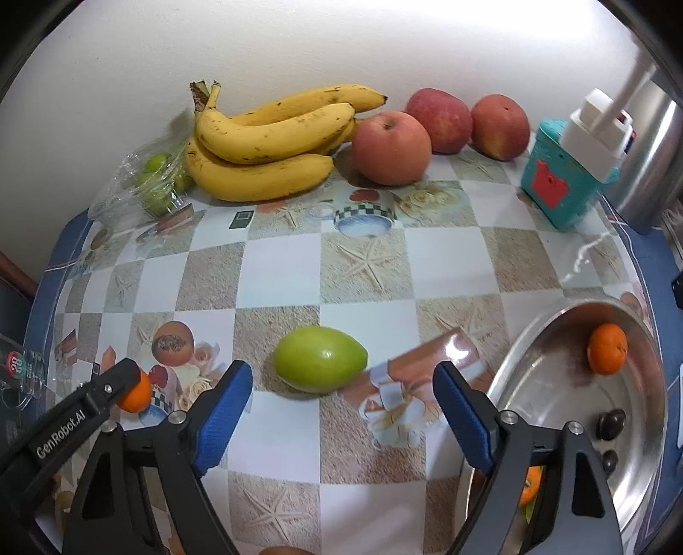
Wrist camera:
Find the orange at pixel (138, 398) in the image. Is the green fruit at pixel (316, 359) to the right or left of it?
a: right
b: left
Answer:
a
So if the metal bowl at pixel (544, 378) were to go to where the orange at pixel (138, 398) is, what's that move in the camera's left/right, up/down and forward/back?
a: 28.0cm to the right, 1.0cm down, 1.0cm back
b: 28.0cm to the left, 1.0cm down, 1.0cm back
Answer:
b
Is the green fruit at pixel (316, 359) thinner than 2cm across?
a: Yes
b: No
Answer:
b
